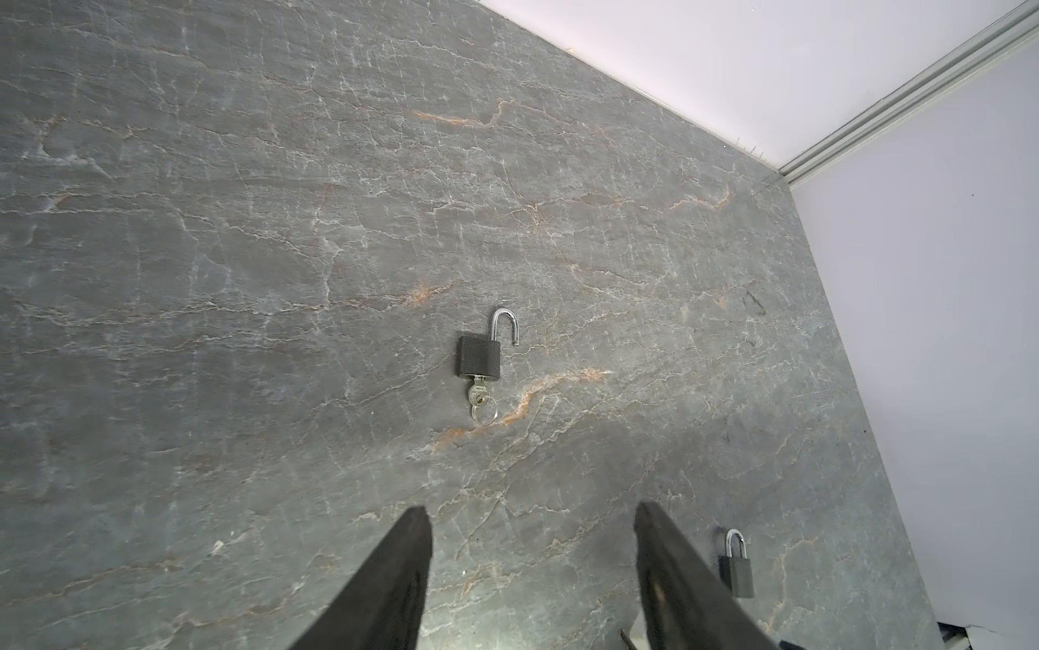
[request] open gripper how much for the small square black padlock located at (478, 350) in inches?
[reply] 1.3 inches.
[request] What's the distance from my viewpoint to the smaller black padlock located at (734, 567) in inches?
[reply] 12.9 inches.
